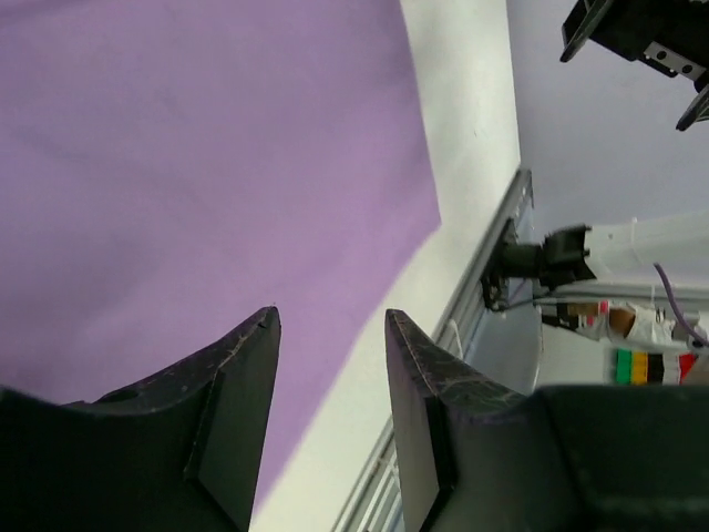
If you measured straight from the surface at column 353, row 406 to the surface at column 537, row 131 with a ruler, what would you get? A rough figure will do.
The distance is about 76 cm.
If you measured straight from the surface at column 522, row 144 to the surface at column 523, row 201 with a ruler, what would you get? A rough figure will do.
The distance is about 12 cm.
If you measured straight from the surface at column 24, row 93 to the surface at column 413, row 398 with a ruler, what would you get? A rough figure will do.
The distance is about 18 cm.
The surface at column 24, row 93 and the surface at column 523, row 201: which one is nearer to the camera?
The nearer one is the surface at column 24, row 93.
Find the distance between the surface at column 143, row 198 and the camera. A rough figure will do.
20 cm from the camera.
